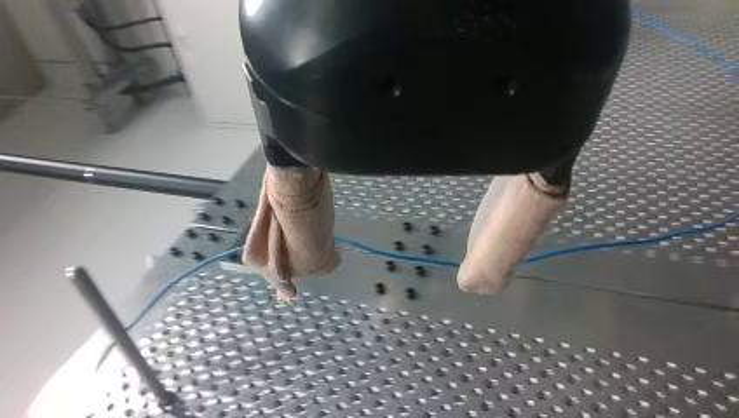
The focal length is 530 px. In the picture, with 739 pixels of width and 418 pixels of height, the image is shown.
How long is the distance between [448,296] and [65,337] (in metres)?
1.391

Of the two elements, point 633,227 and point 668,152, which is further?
point 668,152

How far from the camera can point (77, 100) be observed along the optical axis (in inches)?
97.73

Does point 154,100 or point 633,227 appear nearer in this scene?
point 633,227

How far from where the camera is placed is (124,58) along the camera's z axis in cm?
229.5

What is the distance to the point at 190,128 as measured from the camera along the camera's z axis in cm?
214.2

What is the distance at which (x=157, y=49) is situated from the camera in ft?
7.538

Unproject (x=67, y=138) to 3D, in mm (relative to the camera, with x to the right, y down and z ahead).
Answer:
(-1284, -363, 2213)

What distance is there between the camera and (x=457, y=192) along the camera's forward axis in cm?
60.6

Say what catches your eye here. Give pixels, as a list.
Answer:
- cable [396,256]

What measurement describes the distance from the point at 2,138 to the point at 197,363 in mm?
2382

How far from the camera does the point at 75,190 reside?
2.012 m

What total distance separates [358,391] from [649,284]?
275mm

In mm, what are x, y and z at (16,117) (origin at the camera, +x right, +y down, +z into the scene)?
(-1640, -494, 2420)

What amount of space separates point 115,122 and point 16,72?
69.3 centimetres

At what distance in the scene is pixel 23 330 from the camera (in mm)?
1526

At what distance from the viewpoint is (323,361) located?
456 millimetres

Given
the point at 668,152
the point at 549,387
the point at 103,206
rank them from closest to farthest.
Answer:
the point at 549,387 → the point at 668,152 → the point at 103,206
